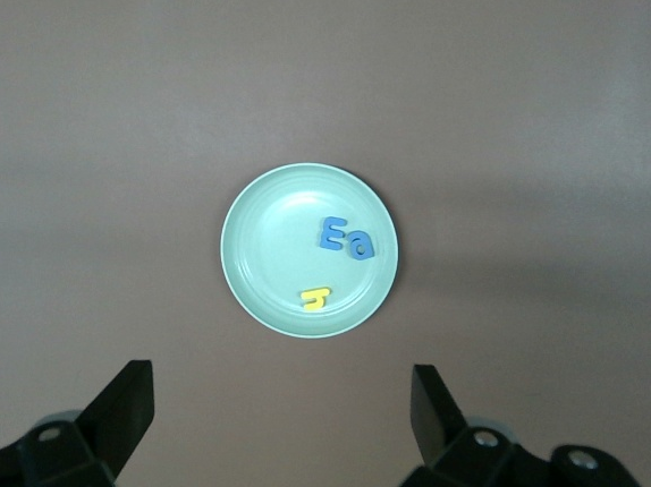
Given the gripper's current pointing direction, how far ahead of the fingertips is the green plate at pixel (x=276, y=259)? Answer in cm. 35.6 cm
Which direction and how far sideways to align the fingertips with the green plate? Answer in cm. 3.1 cm to the left
